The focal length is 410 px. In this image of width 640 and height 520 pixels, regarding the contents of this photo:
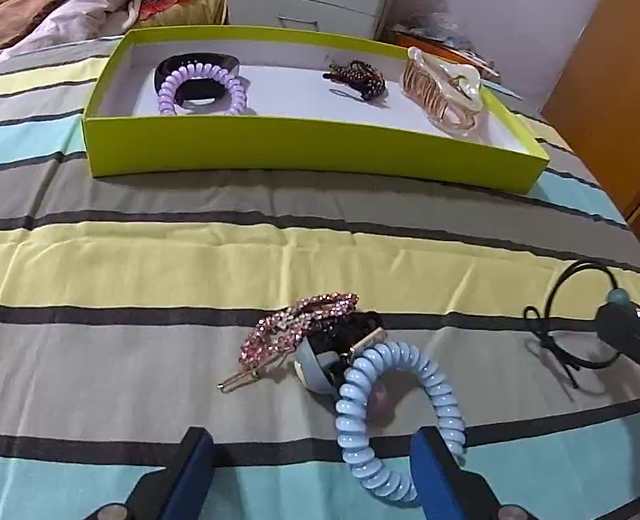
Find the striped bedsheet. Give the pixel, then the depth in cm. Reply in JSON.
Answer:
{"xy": [51, 245], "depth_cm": 15.0}

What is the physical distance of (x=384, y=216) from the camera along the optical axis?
204 mm

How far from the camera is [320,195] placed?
203 millimetres

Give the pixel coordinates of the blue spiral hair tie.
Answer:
[399,411]

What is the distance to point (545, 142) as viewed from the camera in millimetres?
346

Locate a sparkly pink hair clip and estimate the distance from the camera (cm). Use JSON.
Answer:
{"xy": [300, 318], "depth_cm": 13.7}

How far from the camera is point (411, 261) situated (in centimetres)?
18.8

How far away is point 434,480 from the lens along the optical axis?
0.088m

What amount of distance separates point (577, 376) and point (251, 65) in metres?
0.304

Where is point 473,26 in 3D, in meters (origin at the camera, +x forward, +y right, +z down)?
(1.166, 0.518, -0.826)

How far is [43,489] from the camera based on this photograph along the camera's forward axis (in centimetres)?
9.0

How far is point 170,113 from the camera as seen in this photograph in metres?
0.203

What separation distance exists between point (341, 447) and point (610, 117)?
1.052m

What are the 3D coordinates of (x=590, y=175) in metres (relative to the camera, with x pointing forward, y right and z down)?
(0.333, 0.265, -0.095)

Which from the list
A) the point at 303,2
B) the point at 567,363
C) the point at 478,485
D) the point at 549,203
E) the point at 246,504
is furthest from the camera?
the point at 303,2

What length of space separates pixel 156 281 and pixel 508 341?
0.155 metres

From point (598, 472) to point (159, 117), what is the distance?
255mm

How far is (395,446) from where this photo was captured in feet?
0.417

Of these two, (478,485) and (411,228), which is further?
(411,228)

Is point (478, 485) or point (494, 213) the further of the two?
point (494, 213)
